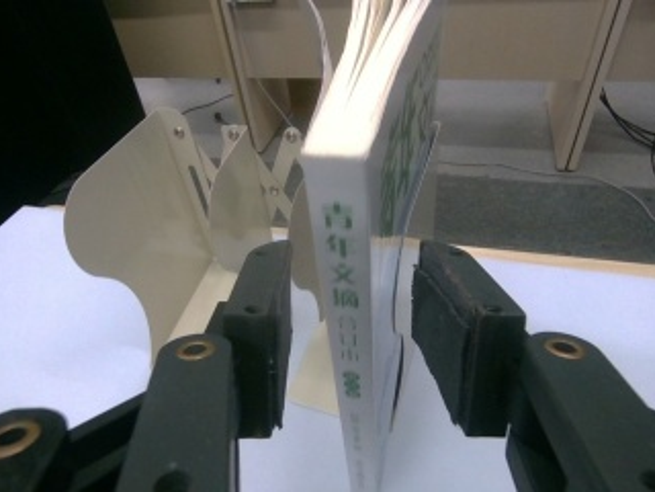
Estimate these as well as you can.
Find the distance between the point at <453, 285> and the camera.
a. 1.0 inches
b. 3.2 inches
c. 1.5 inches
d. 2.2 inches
b
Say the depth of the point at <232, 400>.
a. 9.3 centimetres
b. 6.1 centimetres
b
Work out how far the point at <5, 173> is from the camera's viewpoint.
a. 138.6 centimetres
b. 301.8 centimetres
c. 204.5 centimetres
a
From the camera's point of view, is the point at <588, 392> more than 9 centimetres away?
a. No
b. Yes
a
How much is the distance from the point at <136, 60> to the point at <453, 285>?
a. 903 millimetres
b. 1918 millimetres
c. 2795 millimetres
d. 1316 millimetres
b
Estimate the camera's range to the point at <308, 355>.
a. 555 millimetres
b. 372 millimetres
b
